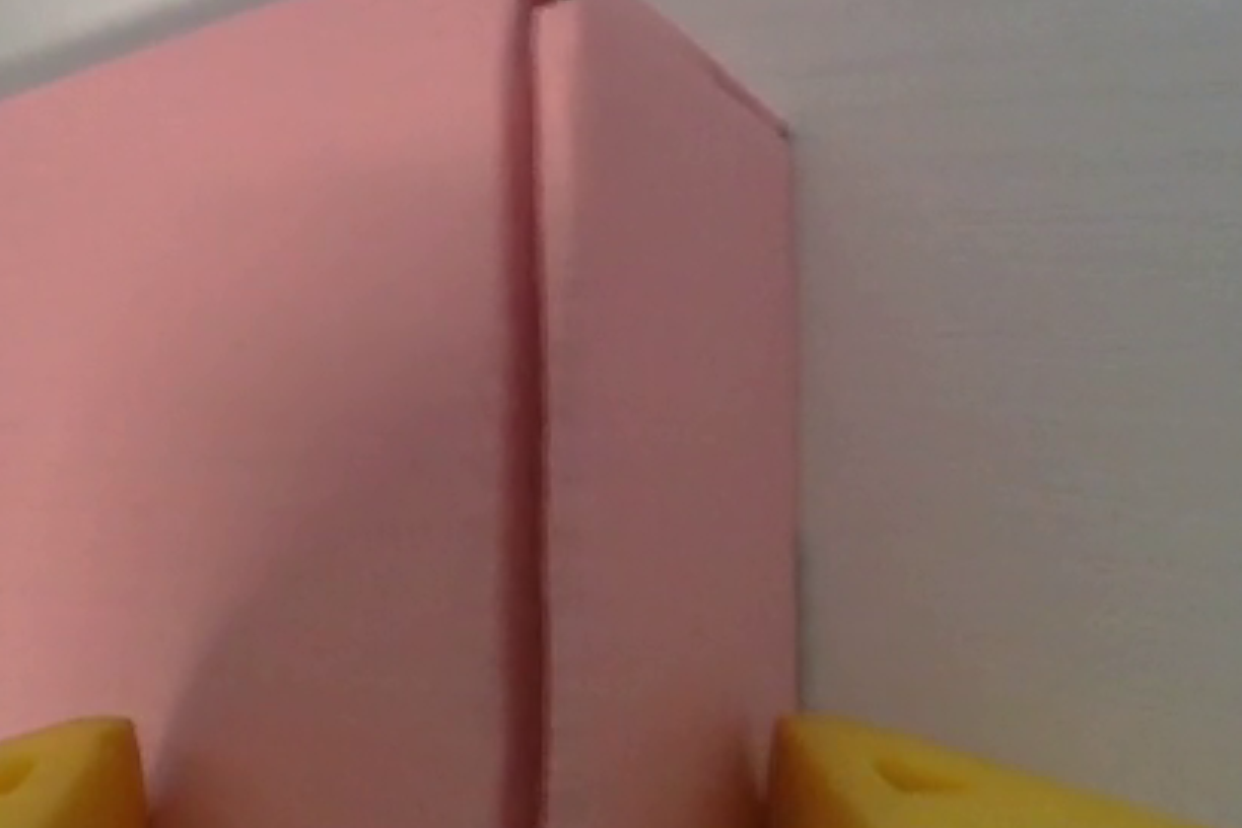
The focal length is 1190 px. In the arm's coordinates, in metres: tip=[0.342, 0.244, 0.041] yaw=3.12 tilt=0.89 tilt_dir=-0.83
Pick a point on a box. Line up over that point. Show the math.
Box: at (238, 470)
Spot straight below the gripper: (466, 763)
Offset right in the image ≈ -0.011 m
Offset up in the image ≈ 0.023 m
Image right, in the arm's axes = (cos(yaw), sin(yaw)) = (cos(3.12), sin(3.12)) = (-1.000, 0.022)
Image up, in the arm's axes = (-sin(yaw), cos(yaw)) = (-0.022, -1.000)
Move = offset right × image right + offset up × image up = -0.011 × (-1.000, 0.022) + 0.023 × (-0.022, -1.000) = (0.010, -0.023) m
Goal = tip + move = (0.342, 0.244) + (0.010, -0.023) = (0.352, 0.221) m
Distance to move = √(0.010² + (-0.023)²) = 0.025 m
Lined up before moving (within 0.02 m)? 0.025 ≥ 0.02, so no
